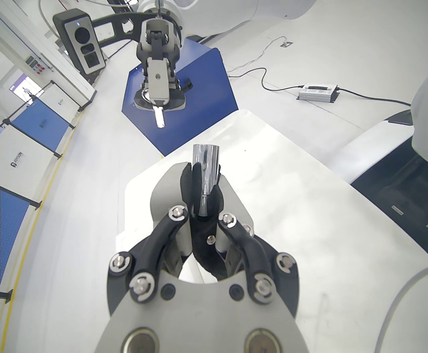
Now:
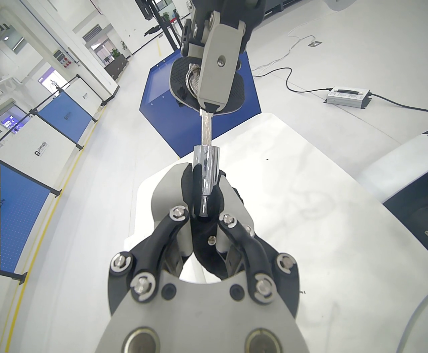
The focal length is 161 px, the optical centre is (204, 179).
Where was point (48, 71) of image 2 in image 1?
[20, 78]
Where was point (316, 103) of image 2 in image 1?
[289, 100]
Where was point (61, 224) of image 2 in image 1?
[44, 237]
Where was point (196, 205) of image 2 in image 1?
moved
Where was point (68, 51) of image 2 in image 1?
[41, 57]
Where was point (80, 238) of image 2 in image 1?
[66, 248]
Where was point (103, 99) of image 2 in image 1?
[80, 105]
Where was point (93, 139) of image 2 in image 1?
[72, 146]
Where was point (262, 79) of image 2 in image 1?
[239, 79]
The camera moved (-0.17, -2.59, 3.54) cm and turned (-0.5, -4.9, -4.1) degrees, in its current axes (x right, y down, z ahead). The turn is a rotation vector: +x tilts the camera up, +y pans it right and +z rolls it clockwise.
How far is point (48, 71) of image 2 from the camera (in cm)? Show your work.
Same point in image 1: (20, 78)
Lens distortion: too large to triangulate
Estimated depth ≈ 410.9 cm
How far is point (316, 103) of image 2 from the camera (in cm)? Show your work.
Same point in image 1: (289, 100)
Lens distortion: small
Corrected for the turn = (289, 100) rotated by (0.5, 4.9, 4.1) degrees = (314, 101)
Shift in x = 314 - 316 = -2 px, too small to triangulate
Estimated depth ≈ 129.4 cm
